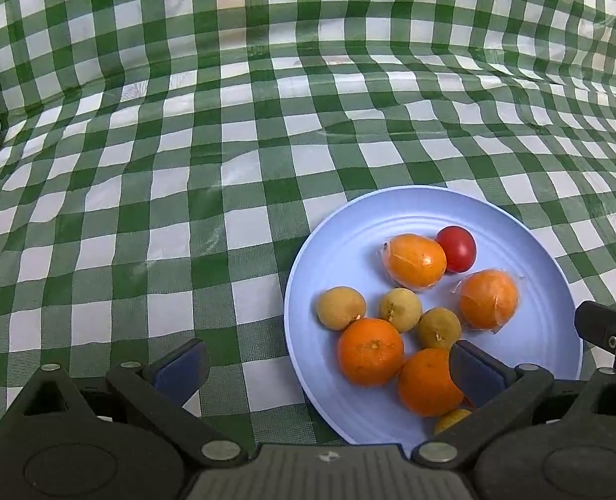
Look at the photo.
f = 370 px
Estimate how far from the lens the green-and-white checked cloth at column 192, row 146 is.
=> Its depth is about 31.5 cm.
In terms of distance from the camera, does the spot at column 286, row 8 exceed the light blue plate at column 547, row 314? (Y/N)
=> Y.
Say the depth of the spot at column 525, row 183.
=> It's roughly 30.1 cm from the lens.
